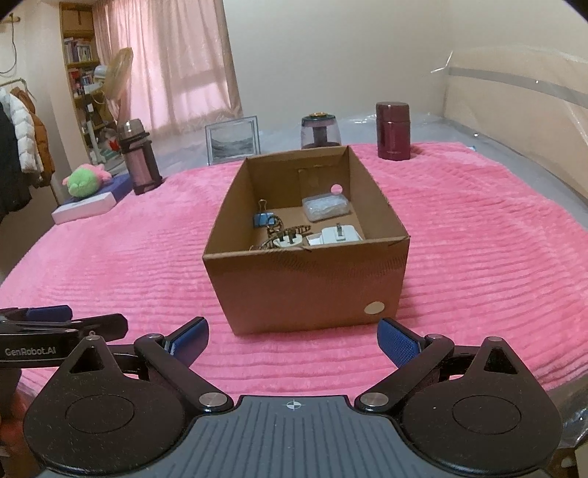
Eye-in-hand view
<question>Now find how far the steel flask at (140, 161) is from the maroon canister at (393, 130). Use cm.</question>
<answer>88.2 centimeters</answer>
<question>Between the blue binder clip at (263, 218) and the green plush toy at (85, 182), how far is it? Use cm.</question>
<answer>84.0 centimeters</answer>
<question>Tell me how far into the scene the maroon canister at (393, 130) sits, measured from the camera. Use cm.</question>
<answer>75.5 centimeters</answer>
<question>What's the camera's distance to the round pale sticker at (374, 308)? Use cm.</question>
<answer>31.8 centimeters</answer>
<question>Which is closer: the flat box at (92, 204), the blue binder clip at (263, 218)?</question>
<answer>the blue binder clip</answer>
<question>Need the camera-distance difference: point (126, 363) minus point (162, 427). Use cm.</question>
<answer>3.4 centimeters</answer>
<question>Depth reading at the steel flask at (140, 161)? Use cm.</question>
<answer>86.4 centimeters</answer>
